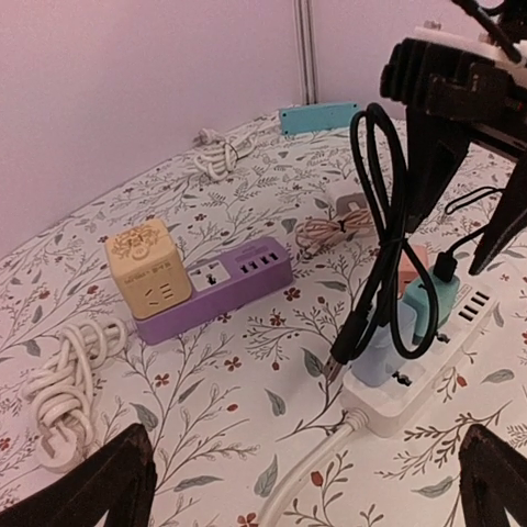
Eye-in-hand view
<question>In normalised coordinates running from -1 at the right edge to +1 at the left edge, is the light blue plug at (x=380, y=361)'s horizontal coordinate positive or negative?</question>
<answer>Negative.</answer>
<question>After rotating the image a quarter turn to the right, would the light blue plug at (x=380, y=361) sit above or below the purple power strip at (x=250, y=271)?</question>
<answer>Below.</answer>
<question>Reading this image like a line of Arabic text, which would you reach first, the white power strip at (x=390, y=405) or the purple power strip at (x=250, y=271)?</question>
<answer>The white power strip.</answer>
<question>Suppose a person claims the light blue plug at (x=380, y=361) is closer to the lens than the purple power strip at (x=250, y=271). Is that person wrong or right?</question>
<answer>Right.</answer>
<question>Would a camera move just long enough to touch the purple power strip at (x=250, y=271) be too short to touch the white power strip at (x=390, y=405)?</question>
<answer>No.</answer>
